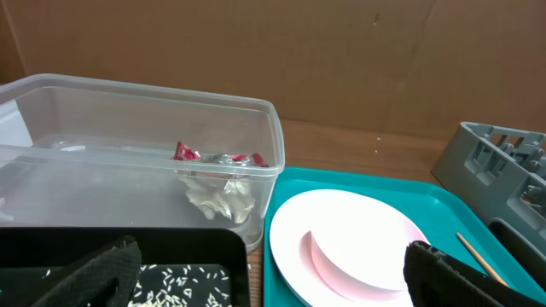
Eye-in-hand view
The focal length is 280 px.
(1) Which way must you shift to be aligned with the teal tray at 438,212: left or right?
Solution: Right
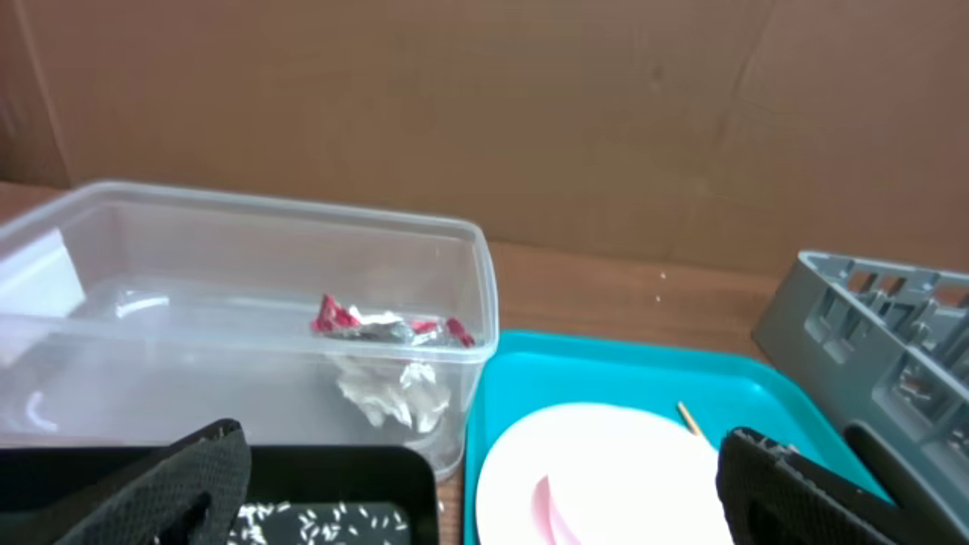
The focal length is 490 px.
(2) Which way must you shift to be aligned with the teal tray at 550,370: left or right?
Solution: Right
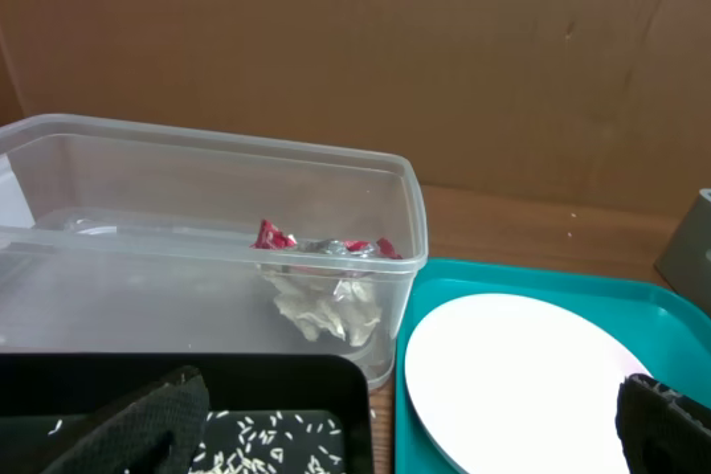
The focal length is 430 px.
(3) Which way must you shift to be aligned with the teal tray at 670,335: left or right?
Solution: Right
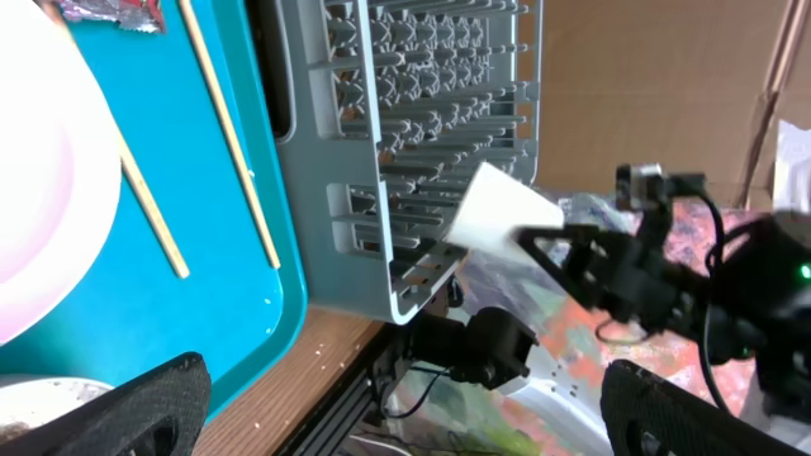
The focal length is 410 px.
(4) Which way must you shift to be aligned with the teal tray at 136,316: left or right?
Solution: Left
